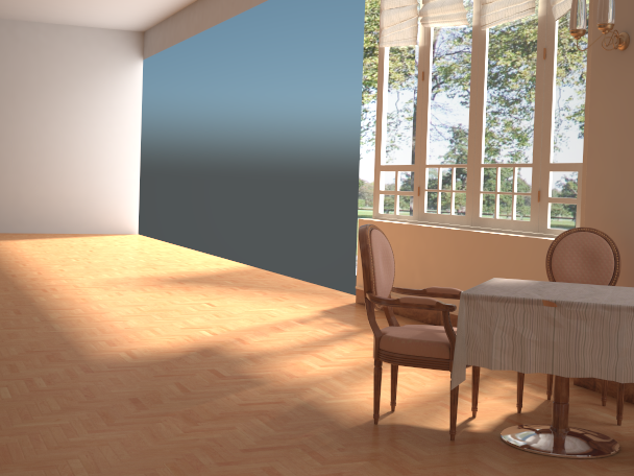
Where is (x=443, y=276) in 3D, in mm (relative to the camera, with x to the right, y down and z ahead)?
(1008, 302, 7414)

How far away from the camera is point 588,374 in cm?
376

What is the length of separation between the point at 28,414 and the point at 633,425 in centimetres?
289

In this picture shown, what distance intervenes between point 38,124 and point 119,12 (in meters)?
2.95

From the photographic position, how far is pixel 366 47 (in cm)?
1492

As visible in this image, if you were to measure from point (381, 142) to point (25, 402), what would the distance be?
4957 millimetres

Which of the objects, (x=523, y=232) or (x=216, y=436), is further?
(x=523, y=232)

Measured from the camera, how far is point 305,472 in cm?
361

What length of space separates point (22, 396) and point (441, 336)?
6.95ft

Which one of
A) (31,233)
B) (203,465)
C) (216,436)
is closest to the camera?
(203,465)

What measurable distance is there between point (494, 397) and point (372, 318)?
1.09 metres

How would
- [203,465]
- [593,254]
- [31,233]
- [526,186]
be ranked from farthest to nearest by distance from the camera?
[31,233]
[526,186]
[593,254]
[203,465]

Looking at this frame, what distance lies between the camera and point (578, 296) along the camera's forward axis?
394cm

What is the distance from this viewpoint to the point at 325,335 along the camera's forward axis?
22.5 feet

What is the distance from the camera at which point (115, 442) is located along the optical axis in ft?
12.9

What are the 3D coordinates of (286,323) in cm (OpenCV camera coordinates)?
(-25, 68, 741)

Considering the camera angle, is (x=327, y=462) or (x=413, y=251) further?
(x=413, y=251)

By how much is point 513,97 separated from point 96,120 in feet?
40.8

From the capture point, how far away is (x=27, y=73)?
17.2 meters

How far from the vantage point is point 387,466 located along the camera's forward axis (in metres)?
3.74

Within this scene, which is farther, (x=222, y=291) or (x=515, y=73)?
(x=222, y=291)

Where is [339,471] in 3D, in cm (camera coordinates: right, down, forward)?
(9, 91, 365)

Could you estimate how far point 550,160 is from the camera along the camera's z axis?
6439 mm
